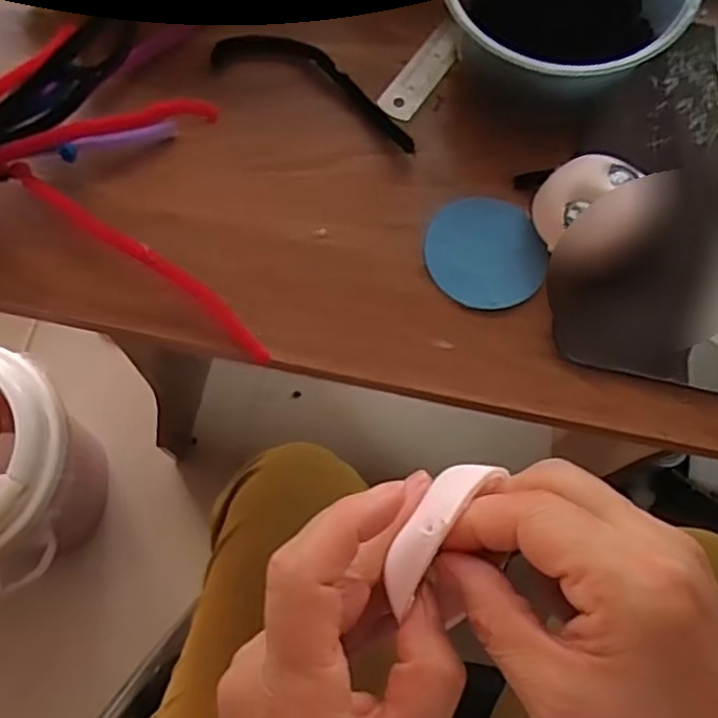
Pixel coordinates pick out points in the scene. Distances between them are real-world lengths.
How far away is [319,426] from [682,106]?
745mm

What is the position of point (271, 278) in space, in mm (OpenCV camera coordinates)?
(-40, -37, 308)

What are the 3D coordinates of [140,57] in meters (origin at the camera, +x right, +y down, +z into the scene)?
(-0.112, -0.156, 0.346)

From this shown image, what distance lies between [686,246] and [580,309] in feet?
0.18

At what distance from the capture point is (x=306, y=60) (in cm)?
34.4

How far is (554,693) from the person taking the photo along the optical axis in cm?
19.1

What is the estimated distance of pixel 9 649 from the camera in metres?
0.89

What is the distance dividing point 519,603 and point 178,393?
2.682 ft

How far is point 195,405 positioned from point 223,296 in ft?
2.34

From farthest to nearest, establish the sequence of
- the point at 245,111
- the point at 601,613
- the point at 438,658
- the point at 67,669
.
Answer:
the point at 67,669
the point at 245,111
the point at 438,658
the point at 601,613

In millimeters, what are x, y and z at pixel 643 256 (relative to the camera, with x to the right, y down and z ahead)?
(132, -48, 312)

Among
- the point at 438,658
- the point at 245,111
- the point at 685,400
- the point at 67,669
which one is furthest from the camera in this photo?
the point at 67,669

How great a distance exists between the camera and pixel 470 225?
32.1cm

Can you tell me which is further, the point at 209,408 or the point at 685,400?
the point at 209,408

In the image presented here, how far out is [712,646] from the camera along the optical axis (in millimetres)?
177

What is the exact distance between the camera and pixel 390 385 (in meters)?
0.30

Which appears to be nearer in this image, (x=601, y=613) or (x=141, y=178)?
(x=601, y=613)

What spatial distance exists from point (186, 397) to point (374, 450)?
290 millimetres

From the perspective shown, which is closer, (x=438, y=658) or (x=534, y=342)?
(x=438, y=658)

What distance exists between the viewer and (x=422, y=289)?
31.4 cm

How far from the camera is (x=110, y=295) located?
305mm

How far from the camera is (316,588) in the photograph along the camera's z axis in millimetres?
189
